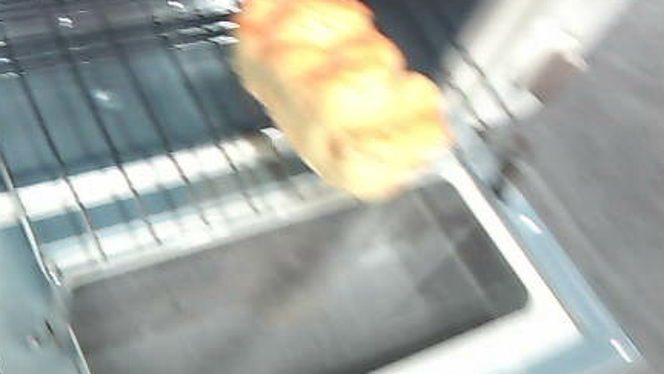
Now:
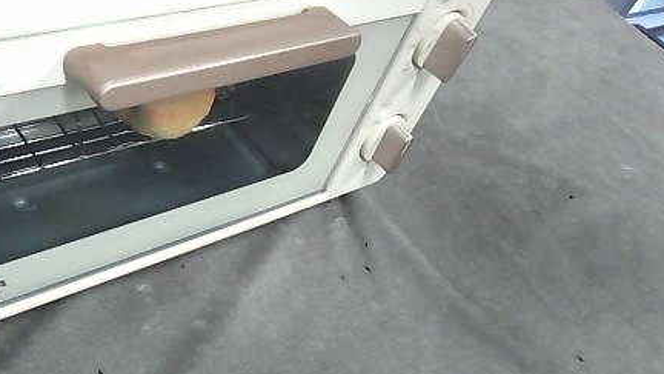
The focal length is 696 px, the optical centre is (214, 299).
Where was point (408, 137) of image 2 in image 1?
[581, 65]
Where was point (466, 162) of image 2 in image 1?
[628, 99]
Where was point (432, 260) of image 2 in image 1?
[574, 215]
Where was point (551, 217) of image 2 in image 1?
out of view
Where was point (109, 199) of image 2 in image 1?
[205, 105]
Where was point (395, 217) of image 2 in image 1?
[536, 158]
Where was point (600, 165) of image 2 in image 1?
out of view
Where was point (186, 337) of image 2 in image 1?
[276, 277]
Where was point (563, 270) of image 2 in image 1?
out of view
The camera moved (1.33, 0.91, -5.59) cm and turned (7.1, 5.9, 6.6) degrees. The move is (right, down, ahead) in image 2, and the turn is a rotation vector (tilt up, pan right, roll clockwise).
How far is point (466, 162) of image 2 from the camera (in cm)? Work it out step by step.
In image 1: (628, 99)
Lens distortion: small
With the camera's turn undone = (628, 99) rotated by (-7.1, -5.9, -6.6) degrees = (507, 159)
Disparity in x = 507 − 466 = 41 px
Pixels from centre = 507 − 214 = 293 px
Depth = (focal length × move right − pixels from centre × move ahead) / disparity = (696 × 1.33 − 293 × (-5.59)) / 41 = (925.68 − (-1637.87)) / 41 = 2563.55 / 41 = 62.5 cm
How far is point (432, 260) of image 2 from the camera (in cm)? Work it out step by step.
In image 1: (574, 215)
Lens distortion: small
With the camera's turn undone = (574, 215) rotated by (-7.1, -5.9, -6.6) degrees = (478, 269)
Disparity in x = 478 − 432 = 46 px
Pixels from centre = 478 − 214 = 264 px
Depth = (focal length × move right − pixels from centre × move ahead) / disparity = (696 × 1.33 − 264 × (-5.59)) / 46 = (925.68 − (-1475.76)) / 46 = 2401.44 / 46 = 52.2 cm
